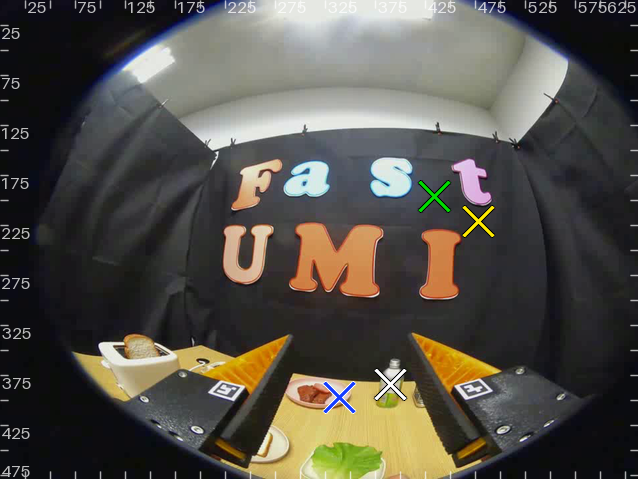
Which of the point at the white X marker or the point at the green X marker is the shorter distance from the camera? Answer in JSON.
{"result": "point at the white X marker"}

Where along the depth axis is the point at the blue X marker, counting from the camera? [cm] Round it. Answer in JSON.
{"result_cm": 46}

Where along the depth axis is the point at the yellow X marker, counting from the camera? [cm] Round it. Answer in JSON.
{"result_cm": 71}

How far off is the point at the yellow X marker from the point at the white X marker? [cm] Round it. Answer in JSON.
{"result_cm": 76}

